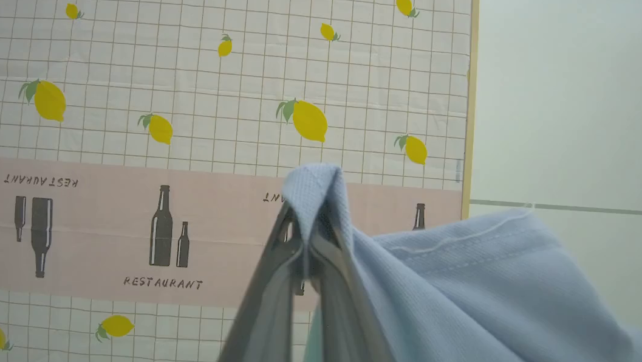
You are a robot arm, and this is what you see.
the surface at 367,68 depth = 0.59 meters
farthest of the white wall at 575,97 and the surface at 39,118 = The white wall at 575,97
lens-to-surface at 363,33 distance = 0.59 meters
